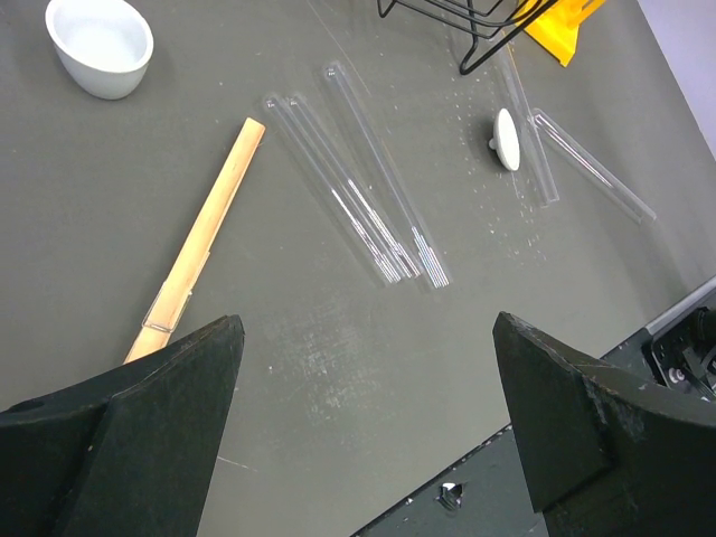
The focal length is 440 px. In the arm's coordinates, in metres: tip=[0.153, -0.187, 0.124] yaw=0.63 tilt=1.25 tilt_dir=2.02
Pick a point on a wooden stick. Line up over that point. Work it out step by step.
Wooden stick: at (170, 302)
Going straight down, the gripper lands at: (273, 363)
Offset right in the picture ≈ -0.058 m
Offset up in the picture ≈ 0.024 m
Picture right, in the arm's axes = (cos(yaw), sin(yaw)) = (cos(0.63), sin(0.63)) = (0.808, 0.589)
Picture up, in the arm's axes = (-sin(yaw), cos(yaw)) = (-0.589, 0.808)
Move = offset right × picture right + offset up × picture up = -0.058 × (0.808, 0.589) + 0.024 × (-0.589, 0.808) = (-0.061, -0.015) m
New position = tip + move = (0.153, -0.187) + (-0.061, -0.015) = (0.092, -0.202) m
Distance to move = √((-0.061)² + (-0.015)²) = 0.063 m
Lined up already (within 0.02 m)? 0.063 ≥ 0.02, so no
